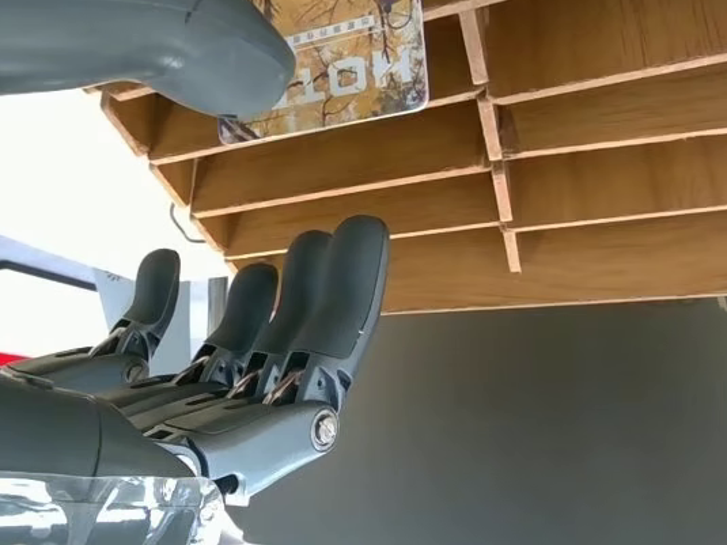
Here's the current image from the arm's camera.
camera range gap pixel (498, 318) over the room key card at (344, 31): 160 mm.
pixel (628, 275) vs pixel (343, 322) nearer camera: Pixel (343, 322).
straight-line distance pixel (574, 329) to the room key card at (344, 31): 197 mm.
direct distance pixel (628, 275)–pixel (298, 506): 173 mm.
pixel (548, 434)/pixel (449, 82) closer to camera: Pixel (449, 82).
real distance pixel (498, 318) to pixel (548, 434): 61 mm.
